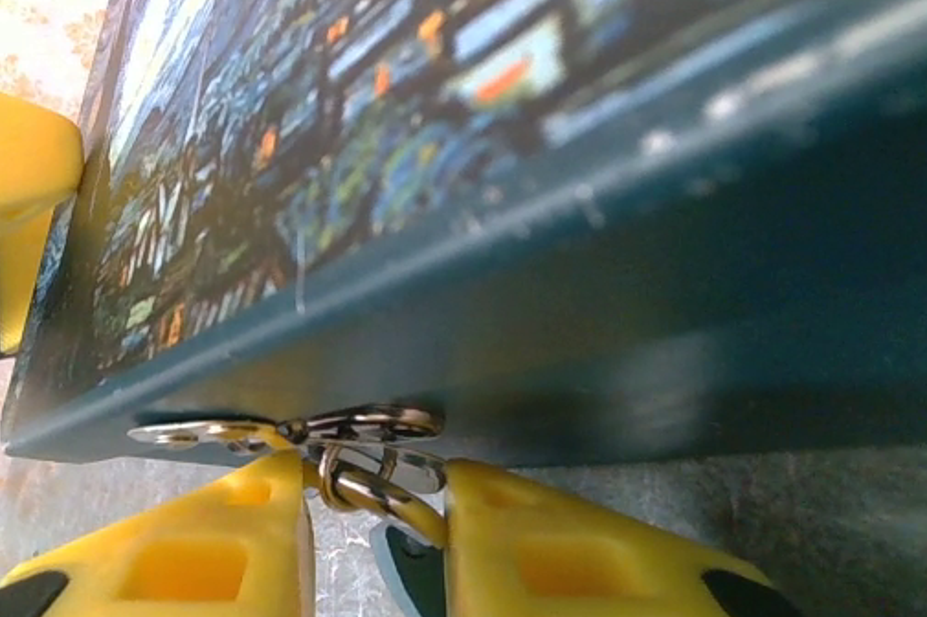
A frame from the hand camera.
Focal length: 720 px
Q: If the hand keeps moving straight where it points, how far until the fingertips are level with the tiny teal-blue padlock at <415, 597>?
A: Around 1.5 cm.
